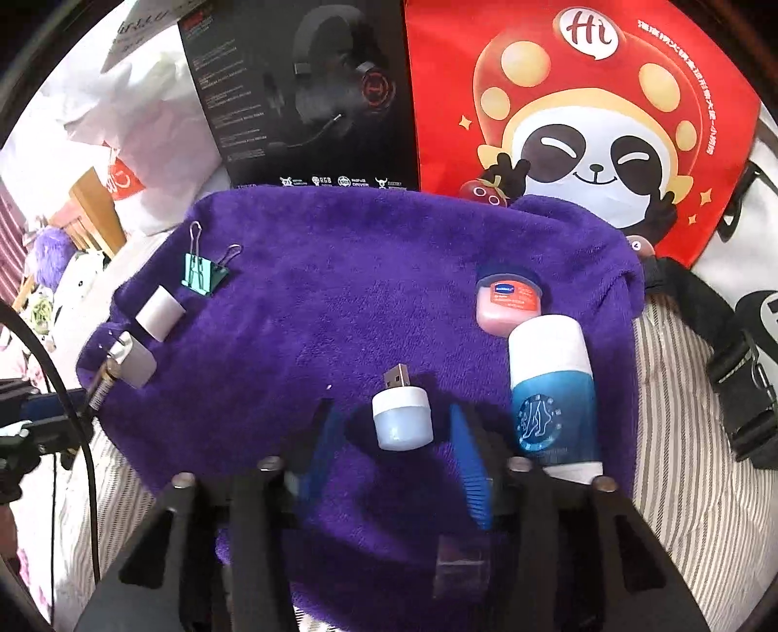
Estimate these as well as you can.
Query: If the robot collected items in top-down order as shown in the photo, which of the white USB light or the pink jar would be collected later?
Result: The white USB light.
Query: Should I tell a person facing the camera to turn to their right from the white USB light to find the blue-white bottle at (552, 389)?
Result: No.
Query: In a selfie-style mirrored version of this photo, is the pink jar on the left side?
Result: Yes.
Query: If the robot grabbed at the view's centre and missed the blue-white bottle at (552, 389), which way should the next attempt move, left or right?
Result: Right.
